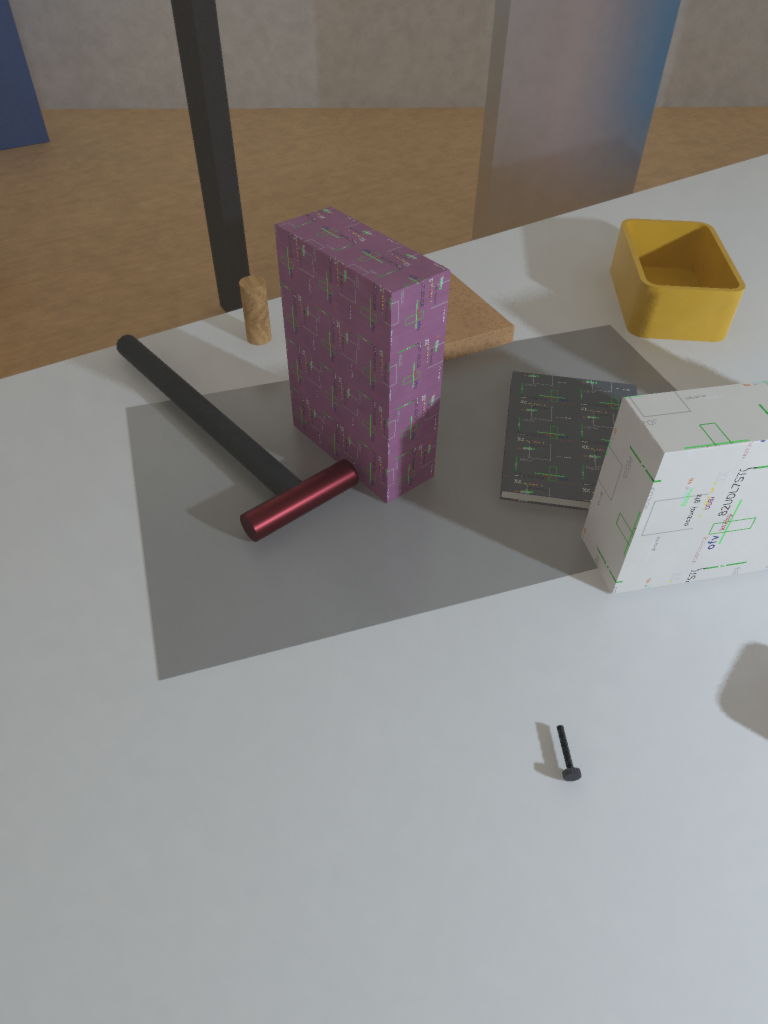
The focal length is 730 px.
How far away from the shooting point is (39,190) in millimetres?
2885

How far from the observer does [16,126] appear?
3165 millimetres

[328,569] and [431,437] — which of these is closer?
[328,569]

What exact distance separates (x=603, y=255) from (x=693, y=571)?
592 mm

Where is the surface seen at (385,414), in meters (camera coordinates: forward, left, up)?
(0.589, -0.001, 0.079)

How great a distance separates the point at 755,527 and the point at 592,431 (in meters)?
0.198

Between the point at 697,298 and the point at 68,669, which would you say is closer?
the point at 68,669

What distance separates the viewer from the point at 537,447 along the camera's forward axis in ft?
2.289

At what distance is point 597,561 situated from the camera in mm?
604

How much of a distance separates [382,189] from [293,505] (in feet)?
8.707

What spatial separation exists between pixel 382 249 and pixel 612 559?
0.302 meters

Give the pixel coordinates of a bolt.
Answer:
(570,769)

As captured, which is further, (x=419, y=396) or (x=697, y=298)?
(x=697, y=298)

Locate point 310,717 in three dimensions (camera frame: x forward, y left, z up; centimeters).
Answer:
(50.6, 5.1, -14.3)

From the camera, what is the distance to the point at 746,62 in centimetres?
362.1

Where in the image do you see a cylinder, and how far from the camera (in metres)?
(255, 310), 0.809 metres

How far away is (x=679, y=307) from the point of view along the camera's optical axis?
831 mm

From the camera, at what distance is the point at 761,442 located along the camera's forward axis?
0.492 m

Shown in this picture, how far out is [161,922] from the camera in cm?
41.4
